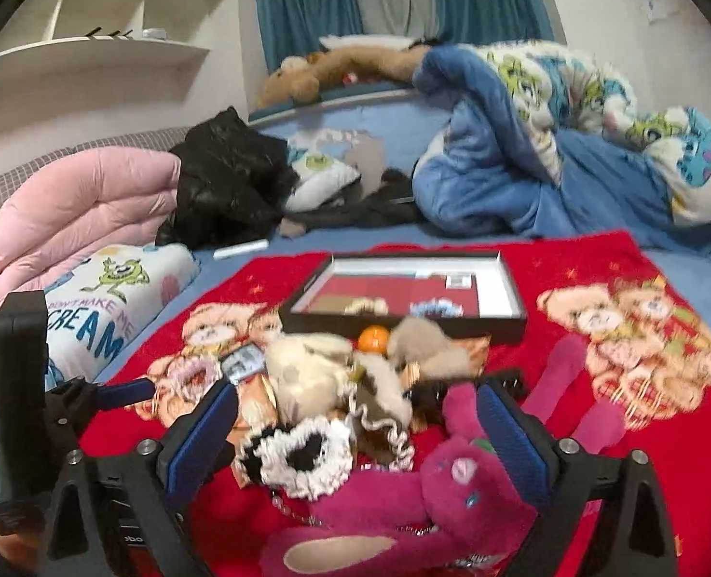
Q: Is the container at (406, 290) nearer the camera than the frilly scrunchie at (300, 454), or is it the reverse?
A: the frilly scrunchie
Q: Which one is less deep in the scene, the spot at (494, 503) or the spot at (334, 226)?
A: the spot at (494, 503)
Q: how far is the spot at (494, 503) from the frilly scrunchie at (300, 454) in real life
A: 12.8 cm
